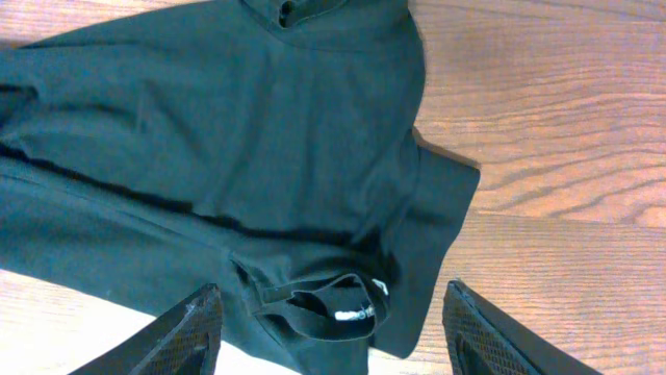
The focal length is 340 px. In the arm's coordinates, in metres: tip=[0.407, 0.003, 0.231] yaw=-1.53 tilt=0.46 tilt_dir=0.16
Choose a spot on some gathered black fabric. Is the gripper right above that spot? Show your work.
Gathered black fabric: at (213, 160)
Spot straight below the gripper: (345, 229)
Offset right in the image: about -0.134 m
Offset up in the image: about 0.068 m
Image right, in the arm's axes = (cos(yaw), sin(yaw)) = (cos(-1.53), sin(-1.53)) = (0.041, -0.999)
Image up, in the arm's axes = (-sin(yaw), cos(yaw)) = (0.999, 0.041)
Move = offset right * image right + offset up * image up = -0.134 * (0.041, -0.999) + 0.068 * (0.999, 0.041) = (0.062, 0.137) m
Target = tip + move = (0.407, 0.003) + (0.062, 0.137) = (0.469, 0.140) m
Length of the move = sqrt(0.062^2 + 0.137^2) = 0.150 m
Lined up (within 0.02 m)? 0.150 >= 0.02, so no
